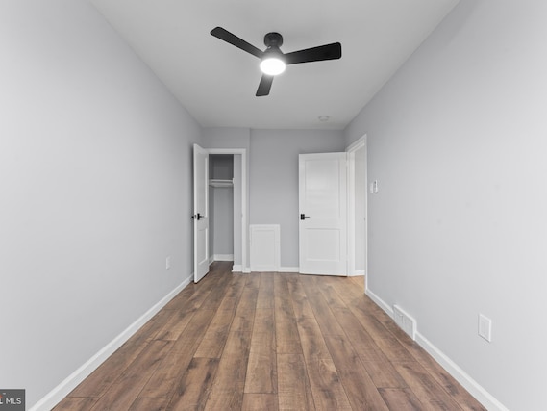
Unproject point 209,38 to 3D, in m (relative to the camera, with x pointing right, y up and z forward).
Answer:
(-0.51, 1.32, 2.28)

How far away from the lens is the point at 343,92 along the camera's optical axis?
3366 mm

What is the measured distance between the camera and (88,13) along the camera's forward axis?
185 cm

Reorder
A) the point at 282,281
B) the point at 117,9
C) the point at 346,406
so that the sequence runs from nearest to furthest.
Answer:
the point at 346,406 < the point at 117,9 < the point at 282,281

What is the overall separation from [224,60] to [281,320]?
8.11ft

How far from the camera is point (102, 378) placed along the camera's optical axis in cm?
179

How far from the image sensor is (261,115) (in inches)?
164

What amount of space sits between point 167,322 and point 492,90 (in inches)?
117

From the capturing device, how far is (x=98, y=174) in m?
1.93

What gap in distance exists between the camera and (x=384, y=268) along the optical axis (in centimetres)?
308

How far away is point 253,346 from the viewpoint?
87.0 inches

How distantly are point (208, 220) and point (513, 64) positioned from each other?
404cm

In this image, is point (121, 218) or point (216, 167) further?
point (216, 167)

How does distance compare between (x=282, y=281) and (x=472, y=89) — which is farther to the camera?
(x=282, y=281)

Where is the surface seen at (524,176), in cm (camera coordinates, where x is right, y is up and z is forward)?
(120, 14, 141)

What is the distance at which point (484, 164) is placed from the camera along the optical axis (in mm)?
1661

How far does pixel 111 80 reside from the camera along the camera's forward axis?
2.10 m

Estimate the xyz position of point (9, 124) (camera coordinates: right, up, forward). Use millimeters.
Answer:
(-1203, 367, 1280)

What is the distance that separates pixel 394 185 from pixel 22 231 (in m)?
2.82

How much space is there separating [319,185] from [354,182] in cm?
54

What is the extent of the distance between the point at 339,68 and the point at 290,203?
2.46m

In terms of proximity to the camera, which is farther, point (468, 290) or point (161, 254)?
point (161, 254)

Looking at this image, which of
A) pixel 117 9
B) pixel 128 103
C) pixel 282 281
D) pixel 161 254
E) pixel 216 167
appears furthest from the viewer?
pixel 216 167
